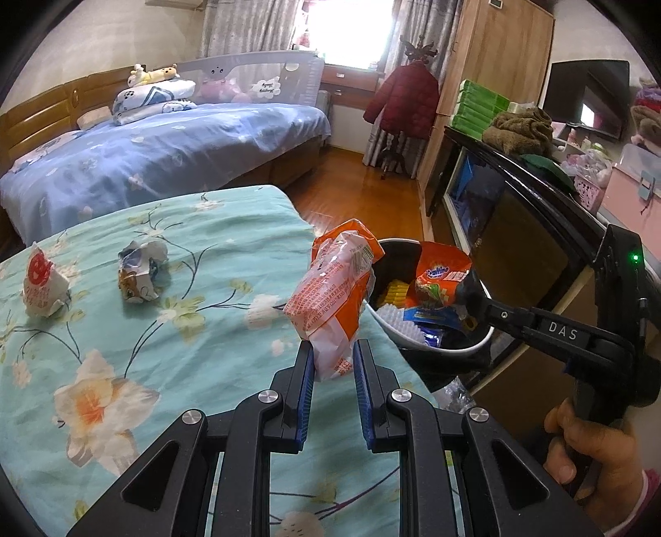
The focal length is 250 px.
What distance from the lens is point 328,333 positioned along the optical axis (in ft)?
0.378

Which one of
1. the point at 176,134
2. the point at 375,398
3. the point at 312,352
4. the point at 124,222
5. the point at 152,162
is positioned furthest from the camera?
the point at 176,134

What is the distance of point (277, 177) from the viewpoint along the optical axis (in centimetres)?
113.5

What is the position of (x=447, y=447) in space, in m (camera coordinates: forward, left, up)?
(0.062, -0.035, -0.051)

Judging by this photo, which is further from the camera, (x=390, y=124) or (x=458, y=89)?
(x=390, y=124)

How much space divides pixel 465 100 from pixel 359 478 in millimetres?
1612

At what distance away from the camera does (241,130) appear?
2.335 feet

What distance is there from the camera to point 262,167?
0.944 m

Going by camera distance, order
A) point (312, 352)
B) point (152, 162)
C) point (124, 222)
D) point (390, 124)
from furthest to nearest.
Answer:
point (390, 124), point (152, 162), point (124, 222), point (312, 352)

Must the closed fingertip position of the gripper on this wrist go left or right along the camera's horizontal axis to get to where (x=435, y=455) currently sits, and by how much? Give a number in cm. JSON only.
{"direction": "right", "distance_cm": 2.6}

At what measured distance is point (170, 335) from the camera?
0.166m

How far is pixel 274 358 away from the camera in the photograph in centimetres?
17.4

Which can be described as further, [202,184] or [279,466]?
[202,184]

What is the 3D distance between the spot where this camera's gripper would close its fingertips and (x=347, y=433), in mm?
62

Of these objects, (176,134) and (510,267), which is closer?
(510,267)

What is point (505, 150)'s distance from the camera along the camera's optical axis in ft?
2.243

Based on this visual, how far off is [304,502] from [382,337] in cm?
14.0

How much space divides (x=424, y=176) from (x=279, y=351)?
1829mm

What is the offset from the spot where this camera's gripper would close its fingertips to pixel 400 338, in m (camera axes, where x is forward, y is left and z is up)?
(0.096, -0.062, -0.016)

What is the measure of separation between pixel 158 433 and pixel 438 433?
16.0cm

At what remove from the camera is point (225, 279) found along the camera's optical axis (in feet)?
0.720

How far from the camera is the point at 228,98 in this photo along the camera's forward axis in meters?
1.486

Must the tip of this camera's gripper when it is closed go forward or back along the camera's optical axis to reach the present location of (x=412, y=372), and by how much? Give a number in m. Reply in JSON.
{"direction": "forward", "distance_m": 0.056}

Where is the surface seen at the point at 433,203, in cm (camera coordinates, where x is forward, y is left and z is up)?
(118.4, -50.3, 40.4)

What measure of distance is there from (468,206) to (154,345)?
94.2 cm

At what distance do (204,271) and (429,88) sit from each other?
212.2 centimetres

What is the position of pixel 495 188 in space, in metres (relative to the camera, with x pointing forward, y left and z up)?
(0.564, -0.442, 0.262)
